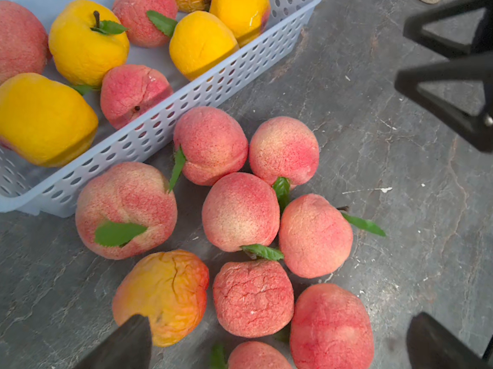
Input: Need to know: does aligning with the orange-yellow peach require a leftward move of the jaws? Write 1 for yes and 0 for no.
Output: 1
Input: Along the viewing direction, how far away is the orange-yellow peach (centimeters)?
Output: Roughly 20.2 cm.
